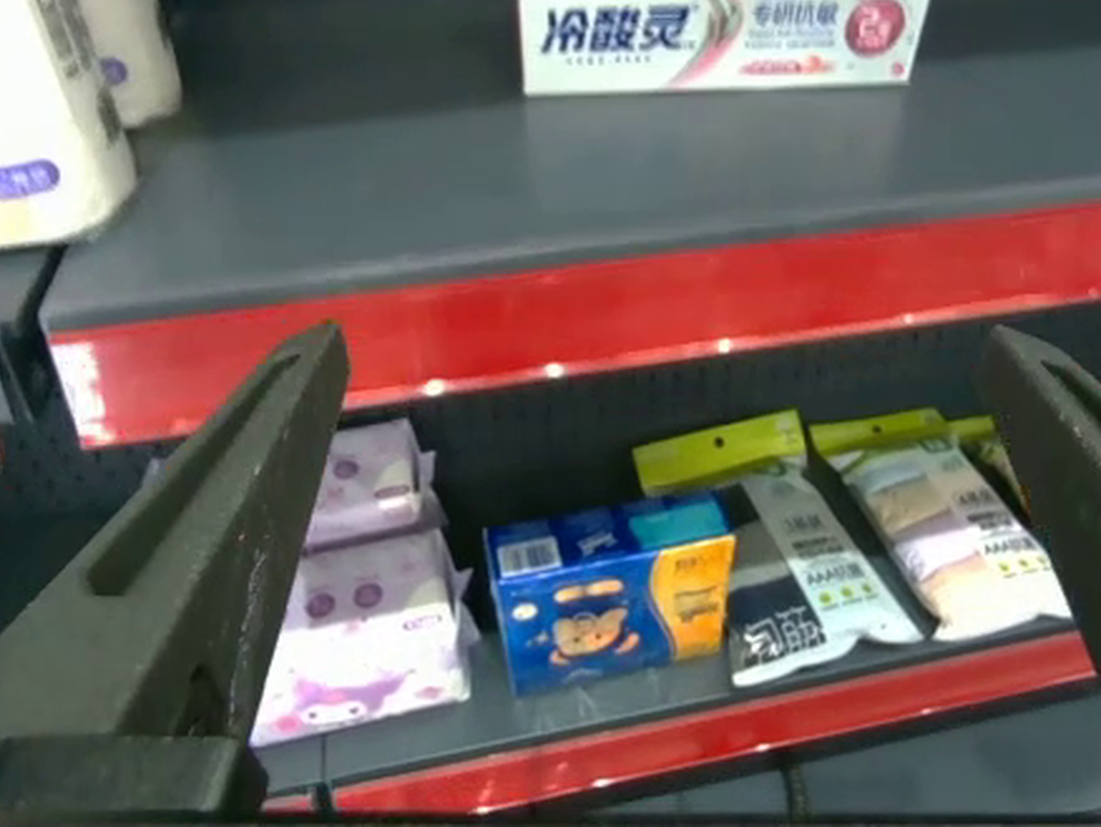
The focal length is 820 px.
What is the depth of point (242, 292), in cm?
28.7
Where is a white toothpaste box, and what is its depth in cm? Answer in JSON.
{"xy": [767, 8], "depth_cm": 37.8}
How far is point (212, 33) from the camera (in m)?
0.475
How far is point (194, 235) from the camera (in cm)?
31.5
